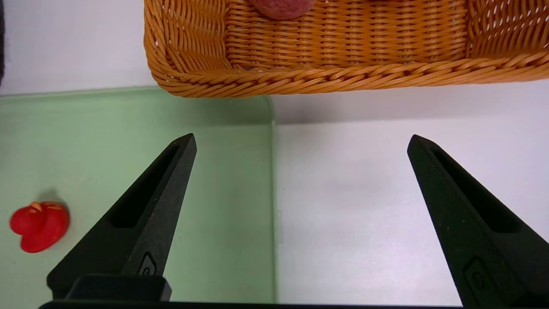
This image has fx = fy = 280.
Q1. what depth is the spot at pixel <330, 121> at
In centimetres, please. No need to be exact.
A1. about 28 cm

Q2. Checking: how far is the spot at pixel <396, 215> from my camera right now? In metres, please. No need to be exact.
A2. about 0.26 m

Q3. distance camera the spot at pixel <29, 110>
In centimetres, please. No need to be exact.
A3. about 32 cm

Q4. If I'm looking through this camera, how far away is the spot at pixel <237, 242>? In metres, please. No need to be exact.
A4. about 0.27 m

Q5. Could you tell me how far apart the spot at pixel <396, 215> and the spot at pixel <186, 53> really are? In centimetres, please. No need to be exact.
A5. about 24 cm

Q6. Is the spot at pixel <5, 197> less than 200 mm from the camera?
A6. no

